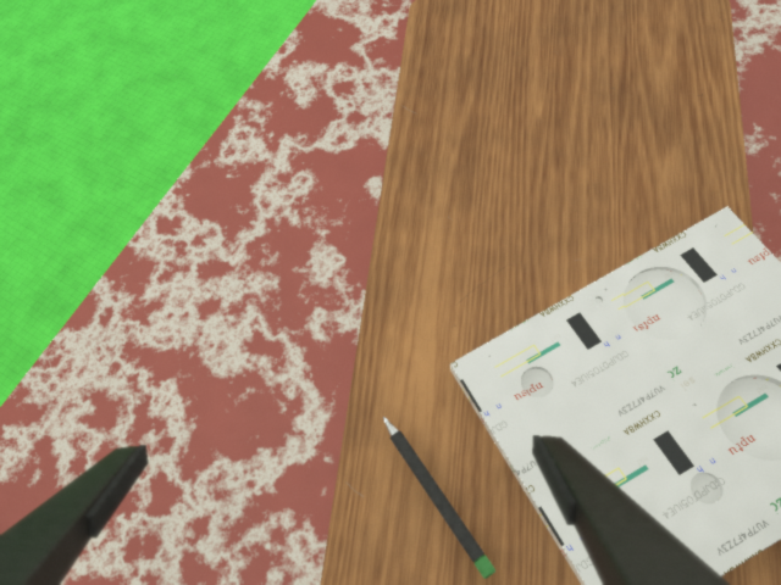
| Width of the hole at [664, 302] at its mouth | 5 cm |
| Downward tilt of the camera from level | 66° |
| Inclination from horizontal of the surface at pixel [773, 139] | 0° |
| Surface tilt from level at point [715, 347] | 0° |
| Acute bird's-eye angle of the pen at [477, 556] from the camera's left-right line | 56° |
